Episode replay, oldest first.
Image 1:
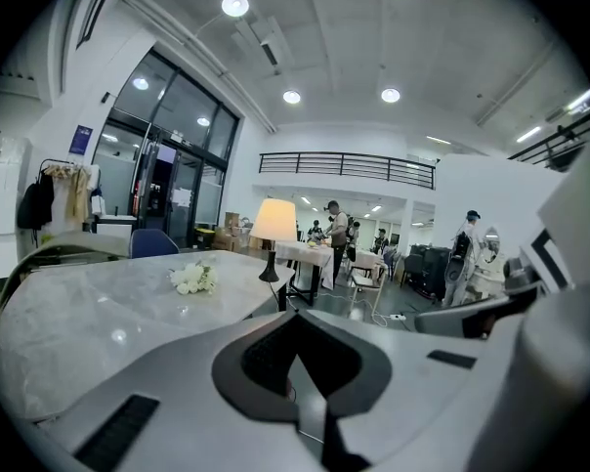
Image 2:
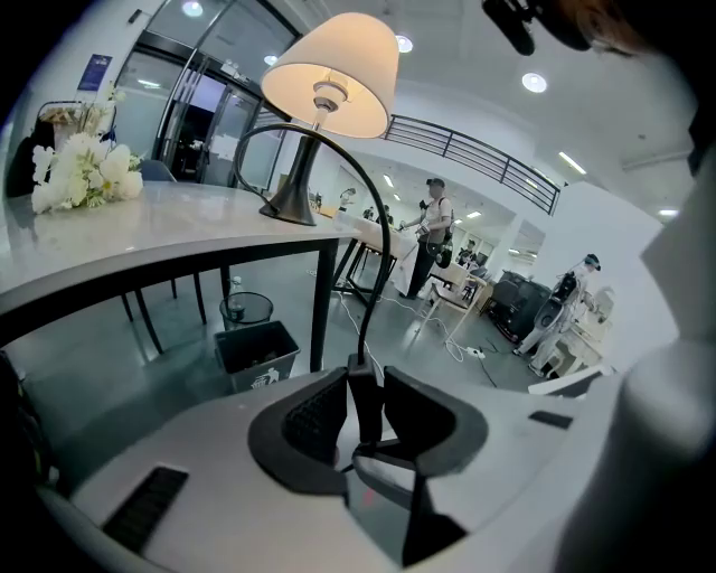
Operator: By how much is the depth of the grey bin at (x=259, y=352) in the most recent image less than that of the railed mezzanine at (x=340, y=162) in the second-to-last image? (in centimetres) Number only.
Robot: 379
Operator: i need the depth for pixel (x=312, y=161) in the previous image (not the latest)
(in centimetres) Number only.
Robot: 469
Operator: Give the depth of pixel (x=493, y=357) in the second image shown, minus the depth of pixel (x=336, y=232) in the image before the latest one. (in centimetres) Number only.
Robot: -78
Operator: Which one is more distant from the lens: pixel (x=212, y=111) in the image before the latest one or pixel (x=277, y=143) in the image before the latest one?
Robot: pixel (x=277, y=143) in the image before the latest one
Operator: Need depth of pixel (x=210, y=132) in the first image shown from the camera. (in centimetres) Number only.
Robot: 342
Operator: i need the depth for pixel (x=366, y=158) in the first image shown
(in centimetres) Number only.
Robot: 416
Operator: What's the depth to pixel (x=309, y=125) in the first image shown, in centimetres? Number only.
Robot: 471
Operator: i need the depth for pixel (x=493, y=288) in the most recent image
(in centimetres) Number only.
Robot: 245
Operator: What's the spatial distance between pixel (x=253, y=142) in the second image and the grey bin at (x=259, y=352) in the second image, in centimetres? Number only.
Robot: 415
